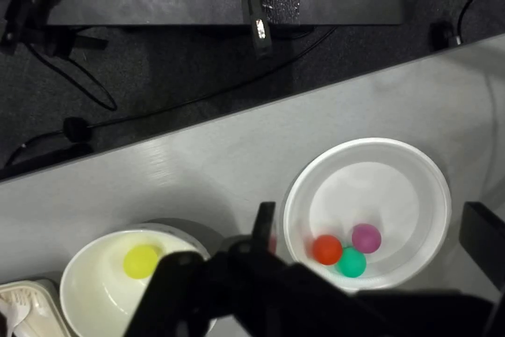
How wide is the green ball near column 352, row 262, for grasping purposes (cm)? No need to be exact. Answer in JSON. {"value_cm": 3}
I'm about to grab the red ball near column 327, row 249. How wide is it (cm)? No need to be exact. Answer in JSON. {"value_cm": 4}
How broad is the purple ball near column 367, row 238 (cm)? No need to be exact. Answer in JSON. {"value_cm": 4}
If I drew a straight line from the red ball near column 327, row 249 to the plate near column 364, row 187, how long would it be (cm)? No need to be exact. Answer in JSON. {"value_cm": 10}
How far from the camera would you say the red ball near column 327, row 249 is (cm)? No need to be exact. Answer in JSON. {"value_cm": 45}
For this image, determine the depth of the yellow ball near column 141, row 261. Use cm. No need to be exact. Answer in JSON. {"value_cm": 43}
